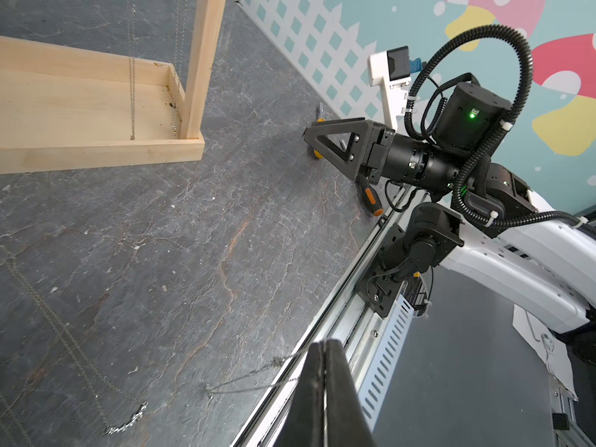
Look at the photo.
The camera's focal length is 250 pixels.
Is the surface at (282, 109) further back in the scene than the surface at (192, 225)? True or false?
True.
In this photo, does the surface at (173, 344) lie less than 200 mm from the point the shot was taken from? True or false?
False.
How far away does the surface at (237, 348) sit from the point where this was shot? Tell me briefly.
Somewhere near 301 mm.
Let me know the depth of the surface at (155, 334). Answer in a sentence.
I'd say 276 mm.
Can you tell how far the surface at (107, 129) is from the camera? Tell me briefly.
Somewhere near 351 mm.
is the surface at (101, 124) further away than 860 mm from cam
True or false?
False.
